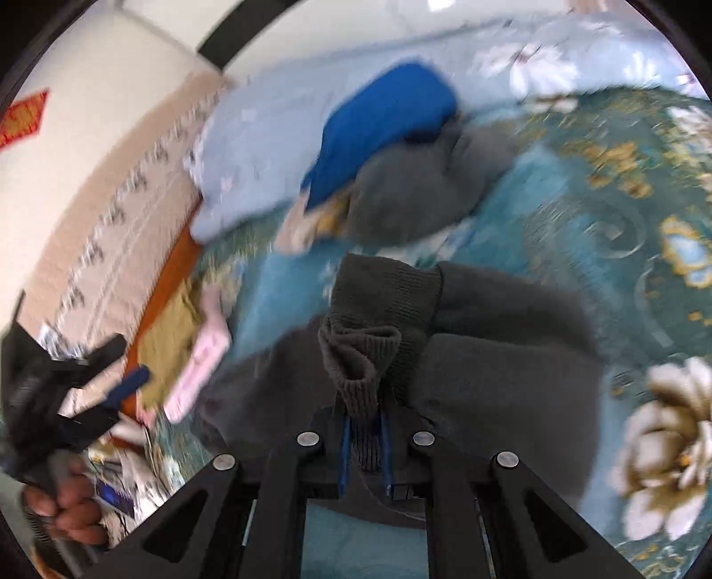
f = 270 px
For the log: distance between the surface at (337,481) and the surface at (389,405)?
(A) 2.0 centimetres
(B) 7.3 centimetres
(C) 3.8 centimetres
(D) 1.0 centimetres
C
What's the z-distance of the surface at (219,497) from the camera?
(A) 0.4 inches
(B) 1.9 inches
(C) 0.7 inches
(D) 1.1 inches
B
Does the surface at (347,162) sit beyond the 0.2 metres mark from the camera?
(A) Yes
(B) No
A
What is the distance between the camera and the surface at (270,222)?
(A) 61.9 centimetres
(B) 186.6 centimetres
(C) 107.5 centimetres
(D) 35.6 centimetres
A
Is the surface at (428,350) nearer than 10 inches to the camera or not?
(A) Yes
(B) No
A
